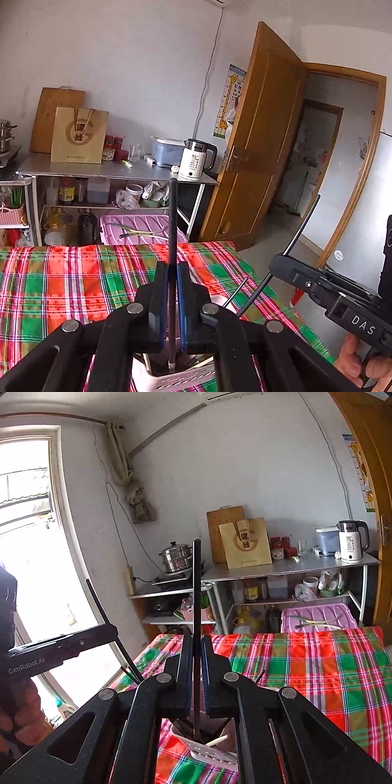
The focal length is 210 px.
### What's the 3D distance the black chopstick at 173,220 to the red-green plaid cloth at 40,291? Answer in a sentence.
I get 40.1 cm.

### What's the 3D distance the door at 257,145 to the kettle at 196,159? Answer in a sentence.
I get 56.1 cm.

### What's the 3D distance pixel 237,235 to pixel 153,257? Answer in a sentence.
I get 145.9 cm.

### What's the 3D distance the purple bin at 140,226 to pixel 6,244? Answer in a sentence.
I get 102.3 cm.

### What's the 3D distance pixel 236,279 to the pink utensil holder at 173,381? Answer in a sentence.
I get 38.5 cm.

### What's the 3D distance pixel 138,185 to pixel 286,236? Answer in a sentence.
I get 227.7 cm.

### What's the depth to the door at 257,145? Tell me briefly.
Maybe 151.2 cm.

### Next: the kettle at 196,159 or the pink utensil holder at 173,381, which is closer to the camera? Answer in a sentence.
The pink utensil holder sits closer.

